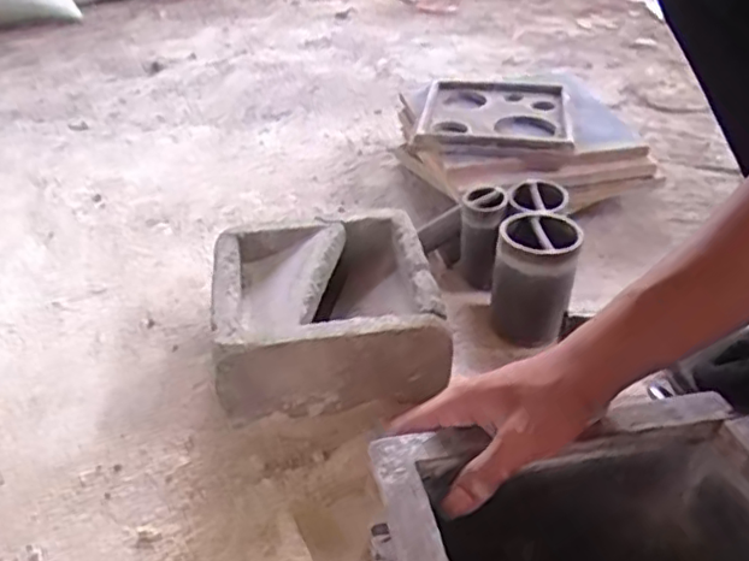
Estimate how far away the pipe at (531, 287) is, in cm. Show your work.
Endpoints: (545, 212), (522, 347)
Physical size ~ 13.5 cm
Apparent size = sqrt((545 - 522)**2 + (347 - 212)**2) = 137 px
Focal length ~ 690 px
Distance = focal length * physical size / apparent size = 690 * 13.5 / 137 = 68.0 cm
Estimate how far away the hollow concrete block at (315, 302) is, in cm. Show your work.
Endpoints: (209, 320), (448, 322)
Physical size ~ 22.8 cm
Apparent size = sqrt((448 - 209)**2 + (322 - 320)**2) = 239 px
Distance = focal length * physical size / apparent size = 690 * 22.8 / 239 = 65.8 cm
